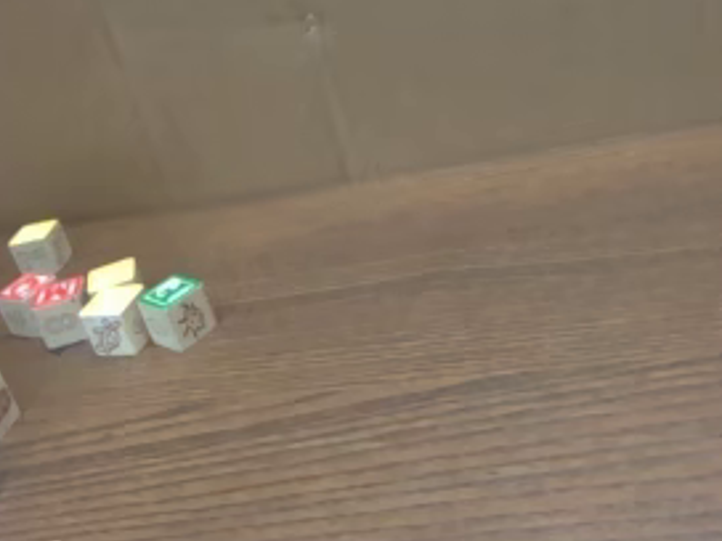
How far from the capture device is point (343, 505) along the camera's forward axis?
1.188 ft

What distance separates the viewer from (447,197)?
583 millimetres

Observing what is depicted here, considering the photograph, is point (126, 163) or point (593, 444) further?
point (126, 163)

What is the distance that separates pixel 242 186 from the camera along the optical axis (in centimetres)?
66.9

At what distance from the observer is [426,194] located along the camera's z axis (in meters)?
0.596

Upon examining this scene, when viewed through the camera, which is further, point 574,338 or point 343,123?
point 343,123

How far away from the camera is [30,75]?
25.67 inches

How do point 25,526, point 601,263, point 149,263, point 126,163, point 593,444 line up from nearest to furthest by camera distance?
point 593,444 → point 25,526 → point 601,263 → point 149,263 → point 126,163

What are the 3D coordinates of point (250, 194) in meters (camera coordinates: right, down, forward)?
(-0.086, -0.060, 0.672)

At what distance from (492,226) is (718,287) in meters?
0.149

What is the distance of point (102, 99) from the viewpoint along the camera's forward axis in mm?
651

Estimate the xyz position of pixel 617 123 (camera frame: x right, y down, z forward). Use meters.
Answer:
(0.177, -0.102, 0.587)

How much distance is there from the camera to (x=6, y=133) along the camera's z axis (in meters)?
0.685

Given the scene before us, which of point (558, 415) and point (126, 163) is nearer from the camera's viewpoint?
point (558, 415)

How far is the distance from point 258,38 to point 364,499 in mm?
361

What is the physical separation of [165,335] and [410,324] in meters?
0.141

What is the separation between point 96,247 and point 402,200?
239mm

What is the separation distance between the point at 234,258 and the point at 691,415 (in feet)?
1.069

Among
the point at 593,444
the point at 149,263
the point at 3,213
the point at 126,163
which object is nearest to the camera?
the point at 593,444

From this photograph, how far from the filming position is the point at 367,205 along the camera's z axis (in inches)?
23.72

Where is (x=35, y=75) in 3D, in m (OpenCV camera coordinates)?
(-0.249, -0.150, 0.651)

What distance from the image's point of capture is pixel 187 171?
2.202ft

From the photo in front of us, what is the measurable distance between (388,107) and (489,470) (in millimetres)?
325
